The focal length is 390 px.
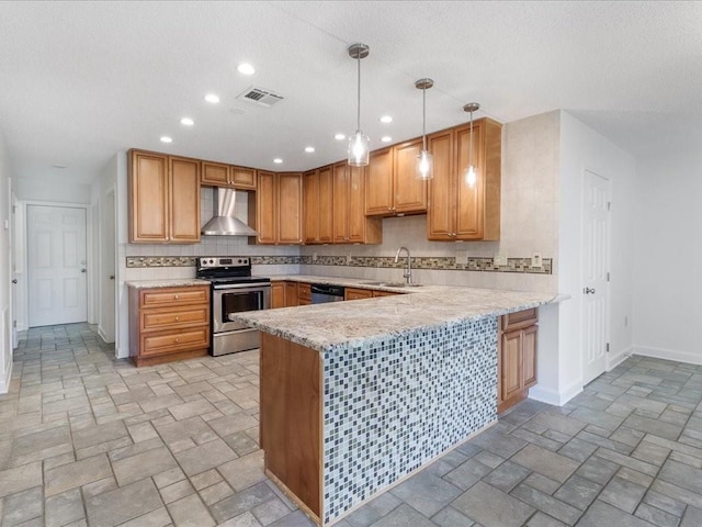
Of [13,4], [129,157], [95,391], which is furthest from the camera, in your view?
[129,157]

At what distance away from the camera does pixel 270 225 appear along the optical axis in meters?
5.50

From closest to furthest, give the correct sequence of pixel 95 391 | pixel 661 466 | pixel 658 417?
1. pixel 661 466
2. pixel 658 417
3. pixel 95 391

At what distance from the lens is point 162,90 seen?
2.72 meters

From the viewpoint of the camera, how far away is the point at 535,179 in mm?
3229

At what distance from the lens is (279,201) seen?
558 cm

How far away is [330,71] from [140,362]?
356 centimetres

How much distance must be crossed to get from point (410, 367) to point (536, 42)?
1875 millimetres

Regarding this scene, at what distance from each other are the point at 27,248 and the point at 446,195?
654cm

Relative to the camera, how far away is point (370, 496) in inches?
76.0

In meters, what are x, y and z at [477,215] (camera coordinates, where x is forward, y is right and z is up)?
(3.39, 1.11, 0.42)

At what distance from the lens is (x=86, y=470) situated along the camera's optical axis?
2.21m

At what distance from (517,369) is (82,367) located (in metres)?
4.31

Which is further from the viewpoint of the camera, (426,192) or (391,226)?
(391,226)

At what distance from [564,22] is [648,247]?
3802 mm

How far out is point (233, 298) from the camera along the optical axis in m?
4.68

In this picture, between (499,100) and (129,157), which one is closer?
(499,100)

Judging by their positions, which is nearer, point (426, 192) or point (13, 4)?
point (13, 4)

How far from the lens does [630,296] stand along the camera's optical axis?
4617mm

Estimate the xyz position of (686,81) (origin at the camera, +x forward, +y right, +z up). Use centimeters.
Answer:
(254, 219, 118)

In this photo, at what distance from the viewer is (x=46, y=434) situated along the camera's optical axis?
2637mm

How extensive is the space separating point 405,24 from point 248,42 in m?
0.84

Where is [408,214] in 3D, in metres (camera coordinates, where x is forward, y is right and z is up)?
(4.31, 0.64, 0.54)
